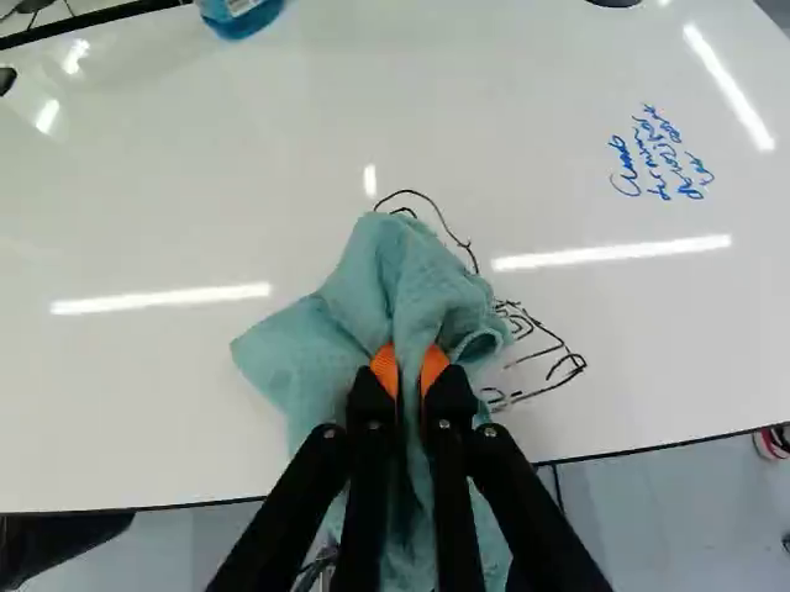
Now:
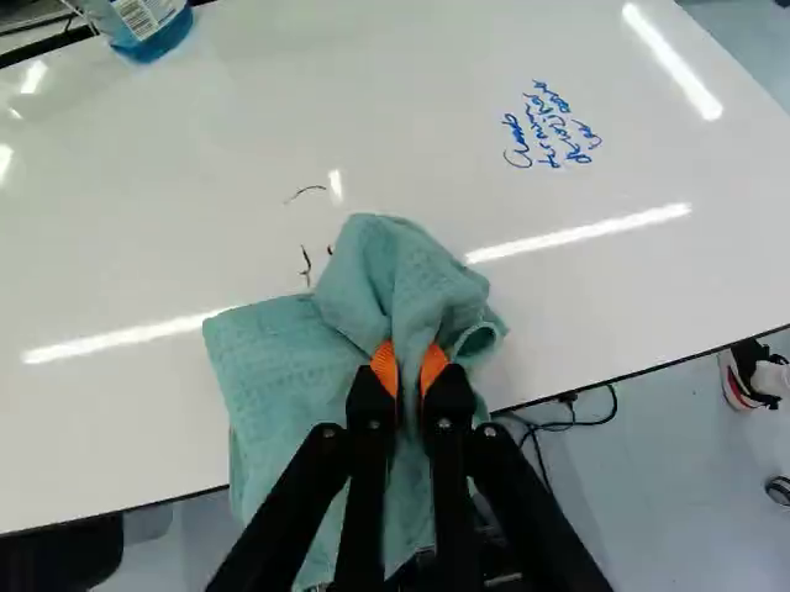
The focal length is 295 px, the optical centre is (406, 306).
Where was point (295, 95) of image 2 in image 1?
[389, 92]
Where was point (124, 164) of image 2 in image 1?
[209, 143]
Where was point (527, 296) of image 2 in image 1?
[632, 337]
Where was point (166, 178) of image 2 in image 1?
[252, 163]
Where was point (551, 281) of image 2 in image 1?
[658, 324]
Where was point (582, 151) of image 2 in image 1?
[693, 185]
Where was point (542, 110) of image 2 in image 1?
[652, 136]
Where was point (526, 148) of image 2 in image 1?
[634, 175]
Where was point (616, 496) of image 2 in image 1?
[631, 534]
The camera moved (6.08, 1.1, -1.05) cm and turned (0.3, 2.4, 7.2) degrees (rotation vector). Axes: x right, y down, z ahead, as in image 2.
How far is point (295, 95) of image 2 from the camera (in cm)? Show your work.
Match in image 1: (389, 92)
Lens distortion: small
With the camera's turn undone = (389, 92) rotated by (-0.3, -2.4, -7.2) degrees = (350, 98)
Shift in x = 350 - 295 = 55 px
Pixels from centre = 350 - 406 = -56 px
Depth = (focal length * move right - pixels from centre * move ahead) / shift = (295 * 6.08 - (-56) * (-1.05)) / 55 = (1793.6 - 58.8) / 55 = 1734.8 / 55 = 31.5 cm
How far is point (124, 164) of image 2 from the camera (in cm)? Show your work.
Match in image 1: (209, 143)
Lens distortion: too large to triangulate
Depth ~ 29.3 cm
